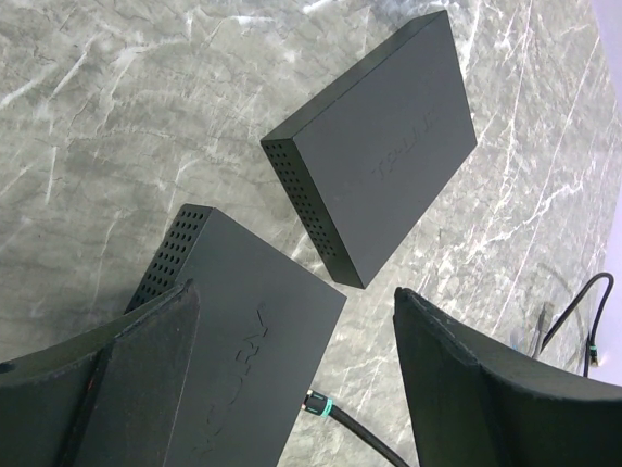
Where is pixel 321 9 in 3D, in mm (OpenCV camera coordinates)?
(6, -122, 233)

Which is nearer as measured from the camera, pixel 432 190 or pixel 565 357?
pixel 432 190

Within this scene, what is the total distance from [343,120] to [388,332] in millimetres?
165

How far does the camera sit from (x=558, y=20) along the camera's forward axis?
47.9 centimetres

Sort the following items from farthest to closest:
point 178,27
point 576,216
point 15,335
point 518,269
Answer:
point 576,216 → point 518,269 → point 178,27 → point 15,335

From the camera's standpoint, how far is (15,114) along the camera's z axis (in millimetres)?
143

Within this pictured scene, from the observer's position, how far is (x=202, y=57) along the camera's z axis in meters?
0.188

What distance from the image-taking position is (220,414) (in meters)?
0.184

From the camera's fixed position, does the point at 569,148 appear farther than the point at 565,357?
No

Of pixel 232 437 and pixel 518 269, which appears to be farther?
pixel 518 269

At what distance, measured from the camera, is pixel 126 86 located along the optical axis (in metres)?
0.167

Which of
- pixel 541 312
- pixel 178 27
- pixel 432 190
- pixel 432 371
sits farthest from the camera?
pixel 541 312

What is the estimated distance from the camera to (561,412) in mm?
49

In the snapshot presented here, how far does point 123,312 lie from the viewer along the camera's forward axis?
17.5 cm

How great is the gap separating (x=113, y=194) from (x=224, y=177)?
0.052 m

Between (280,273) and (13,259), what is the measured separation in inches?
4.08

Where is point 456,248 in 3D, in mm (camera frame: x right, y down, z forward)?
(126, 13, 368)

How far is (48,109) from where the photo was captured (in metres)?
0.150

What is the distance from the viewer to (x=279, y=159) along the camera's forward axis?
21.2 centimetres

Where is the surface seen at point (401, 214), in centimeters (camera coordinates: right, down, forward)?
(5.5, -1.2, 26.1)

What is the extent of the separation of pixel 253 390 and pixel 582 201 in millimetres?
624

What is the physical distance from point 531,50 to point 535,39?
17mm

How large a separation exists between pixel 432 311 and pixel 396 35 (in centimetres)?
21.2
